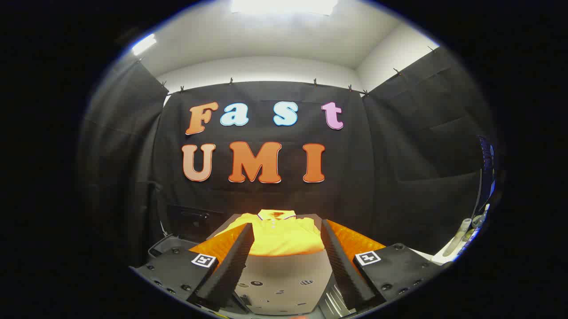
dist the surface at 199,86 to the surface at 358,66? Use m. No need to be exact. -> roughly 2.48 m
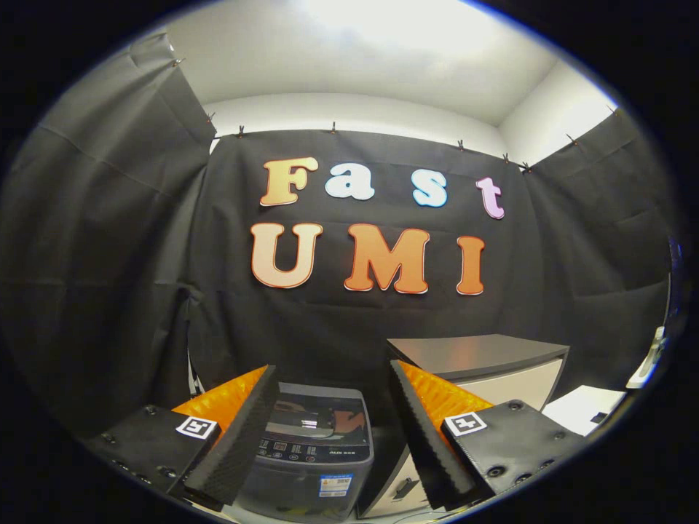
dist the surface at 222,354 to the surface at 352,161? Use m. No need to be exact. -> roughly 1.30 m
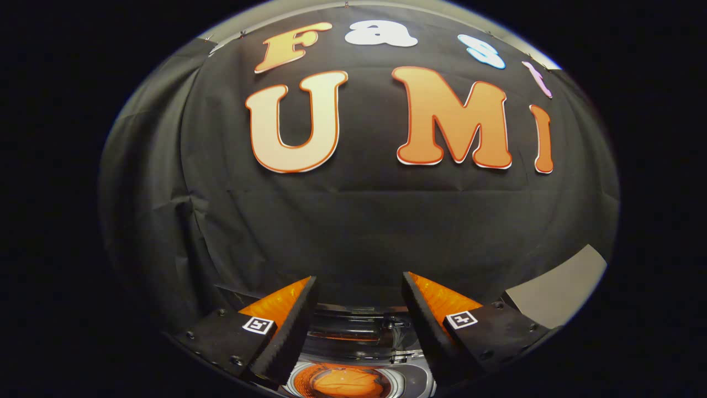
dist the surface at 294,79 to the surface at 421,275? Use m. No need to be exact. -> roughly 0.84 m
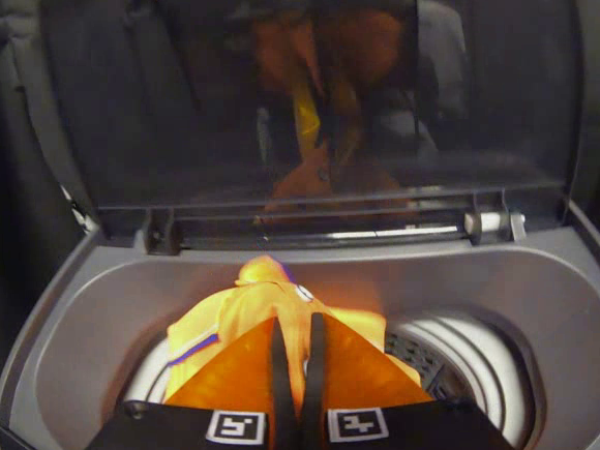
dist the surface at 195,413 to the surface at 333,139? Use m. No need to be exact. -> roughly 0.19 m
